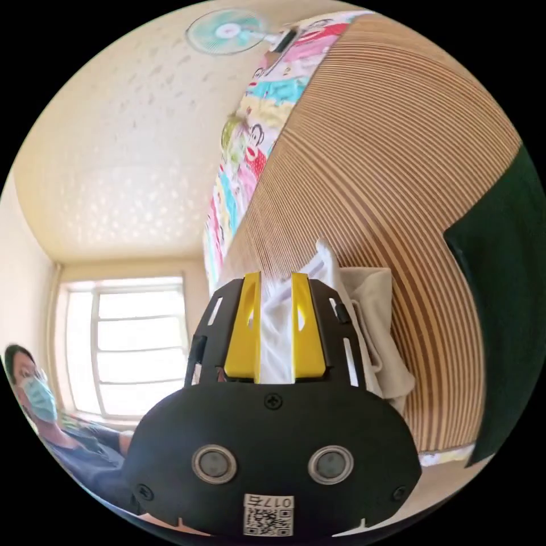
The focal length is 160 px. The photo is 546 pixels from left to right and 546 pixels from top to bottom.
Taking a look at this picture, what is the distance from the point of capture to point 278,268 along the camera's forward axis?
0.370 meters

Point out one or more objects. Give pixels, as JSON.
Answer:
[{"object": "dark green garment", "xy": [506, 296]}, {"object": "white long sleeve", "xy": [364, 318]}, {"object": "striped bamboo mat", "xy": [398, 187]}, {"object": "bright patterned quilt", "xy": [250, 153]}]

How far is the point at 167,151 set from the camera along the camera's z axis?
2.653 feet

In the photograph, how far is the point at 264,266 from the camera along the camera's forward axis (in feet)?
1.411

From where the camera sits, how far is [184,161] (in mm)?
941

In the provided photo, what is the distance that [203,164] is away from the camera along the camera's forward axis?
101.6 centimetres

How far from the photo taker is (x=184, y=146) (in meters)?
0.828

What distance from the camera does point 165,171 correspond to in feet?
3.113

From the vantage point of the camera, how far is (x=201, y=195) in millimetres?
1285

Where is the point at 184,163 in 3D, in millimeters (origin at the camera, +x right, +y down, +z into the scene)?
(-693, -913, 954)

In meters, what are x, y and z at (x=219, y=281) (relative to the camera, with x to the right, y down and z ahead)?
(-0.335, 0.016, 0.975)
